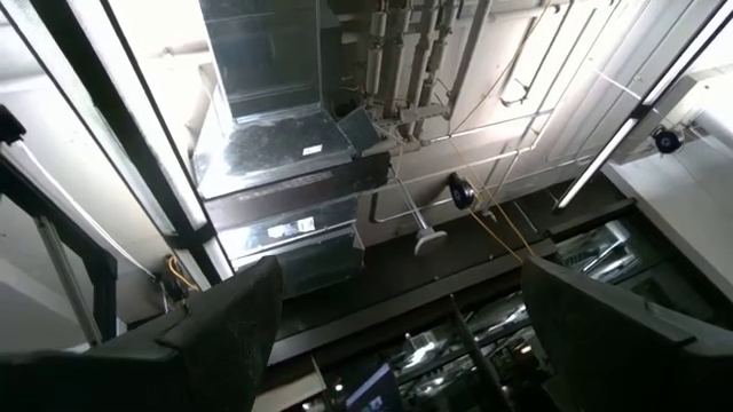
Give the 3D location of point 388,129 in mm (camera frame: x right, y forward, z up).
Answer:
(104, 2487, 513)

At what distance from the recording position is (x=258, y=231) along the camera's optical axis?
267.5 centimetres

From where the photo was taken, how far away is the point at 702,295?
3948 mm

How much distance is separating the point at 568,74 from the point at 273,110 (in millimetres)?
2513

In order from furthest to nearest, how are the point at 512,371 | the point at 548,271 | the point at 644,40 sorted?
1. the point at 512,371
2. the point at 644,40
3. the point at 548,271

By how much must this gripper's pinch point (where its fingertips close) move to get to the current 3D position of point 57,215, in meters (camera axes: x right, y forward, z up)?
(-0.645, 0.626, 0.000)

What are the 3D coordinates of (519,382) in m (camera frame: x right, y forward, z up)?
(1.396, 3.516, -1.688)

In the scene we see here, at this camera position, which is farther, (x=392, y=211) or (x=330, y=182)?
(x=392, y=211)

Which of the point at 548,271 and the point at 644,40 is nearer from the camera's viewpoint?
the point at 548,271

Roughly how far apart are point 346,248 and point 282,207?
41.67 inches

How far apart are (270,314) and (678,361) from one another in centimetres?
8.3

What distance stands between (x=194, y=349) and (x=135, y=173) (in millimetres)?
1412

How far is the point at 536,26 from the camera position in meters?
2.449

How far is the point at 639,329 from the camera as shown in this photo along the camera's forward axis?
6.5 cm

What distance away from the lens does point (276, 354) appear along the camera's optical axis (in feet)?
10.680

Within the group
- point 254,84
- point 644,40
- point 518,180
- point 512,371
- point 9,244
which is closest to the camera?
point 254,84

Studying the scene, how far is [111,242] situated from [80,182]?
67.8 cm

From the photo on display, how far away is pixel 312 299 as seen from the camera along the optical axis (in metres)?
3.534

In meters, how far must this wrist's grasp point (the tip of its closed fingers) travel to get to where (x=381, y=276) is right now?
3.641

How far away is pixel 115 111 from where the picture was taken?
1018mm

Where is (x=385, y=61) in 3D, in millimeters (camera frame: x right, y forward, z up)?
(71, 2176, 855)

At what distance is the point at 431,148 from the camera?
10.228 feet

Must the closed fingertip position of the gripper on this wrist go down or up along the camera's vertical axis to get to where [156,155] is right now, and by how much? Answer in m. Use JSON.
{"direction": "up", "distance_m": 0.187}

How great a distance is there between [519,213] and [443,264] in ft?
3.927

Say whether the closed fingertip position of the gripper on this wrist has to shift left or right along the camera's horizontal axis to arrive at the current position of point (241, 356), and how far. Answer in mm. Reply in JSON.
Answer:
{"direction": "left", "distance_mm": 39}

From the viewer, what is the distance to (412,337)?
356.1 centimetres
